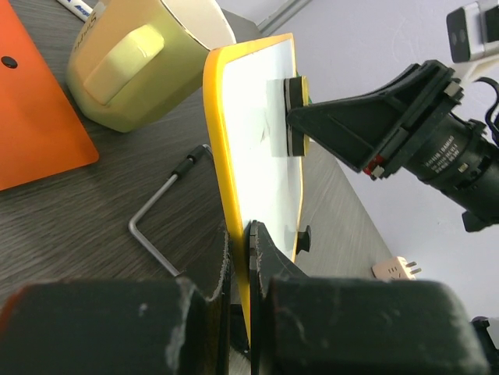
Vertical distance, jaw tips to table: 0.100 m.
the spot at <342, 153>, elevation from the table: 0.127 m.
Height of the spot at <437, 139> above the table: 0.195 m.
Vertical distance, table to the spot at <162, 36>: 0.100 m.
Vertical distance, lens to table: 0.184 m.
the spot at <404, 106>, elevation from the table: 0.186 m.
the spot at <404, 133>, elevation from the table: 0.177 m.
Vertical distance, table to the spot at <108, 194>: 0.000 m.
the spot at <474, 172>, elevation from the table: 0.207 m.
